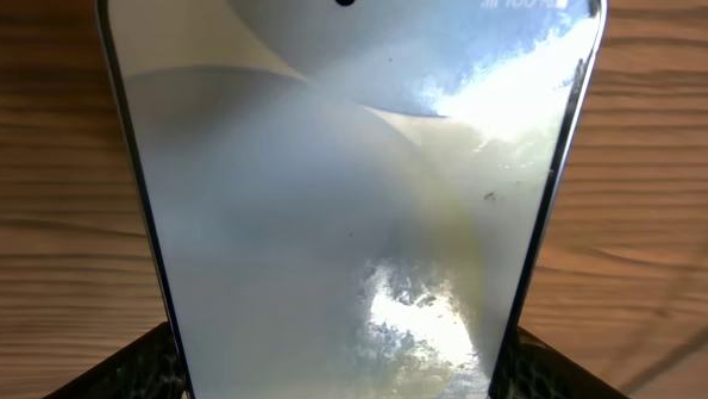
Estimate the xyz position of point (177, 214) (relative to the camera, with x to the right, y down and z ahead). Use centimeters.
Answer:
(-3.3, 0.3, 7.1)

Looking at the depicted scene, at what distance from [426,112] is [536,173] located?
0.076 feet

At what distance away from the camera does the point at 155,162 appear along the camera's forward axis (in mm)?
67

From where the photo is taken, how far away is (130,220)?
4.77 inches

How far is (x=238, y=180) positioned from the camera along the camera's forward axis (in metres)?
0.07

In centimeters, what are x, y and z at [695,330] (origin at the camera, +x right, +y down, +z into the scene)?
(22.1, 8.5, 25.2)

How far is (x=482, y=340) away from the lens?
84 millimetres

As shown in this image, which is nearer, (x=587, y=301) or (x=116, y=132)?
(x=116, y=132)

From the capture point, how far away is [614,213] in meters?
0.17

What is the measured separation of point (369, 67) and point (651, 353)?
29.9 cm

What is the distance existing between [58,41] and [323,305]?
9.1 centimetres

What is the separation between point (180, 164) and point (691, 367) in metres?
0.37

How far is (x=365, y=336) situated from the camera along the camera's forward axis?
8.3 cm

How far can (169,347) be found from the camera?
0.271 feet

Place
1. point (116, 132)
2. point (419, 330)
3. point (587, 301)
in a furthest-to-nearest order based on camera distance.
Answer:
point (587, 301) > point (116, 132) > point (419, 330)

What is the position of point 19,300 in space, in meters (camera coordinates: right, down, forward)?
(-0.112, 0.034, 0.126)

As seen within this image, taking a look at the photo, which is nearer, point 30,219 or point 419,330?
point 419,330

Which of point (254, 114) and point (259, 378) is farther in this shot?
point (259, 378)

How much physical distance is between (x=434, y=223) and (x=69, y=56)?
9.8cm

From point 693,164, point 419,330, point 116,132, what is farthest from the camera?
point 693,164

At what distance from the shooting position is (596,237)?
0.592ft

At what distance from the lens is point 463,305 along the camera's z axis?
0.08m

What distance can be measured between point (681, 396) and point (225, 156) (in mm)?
399
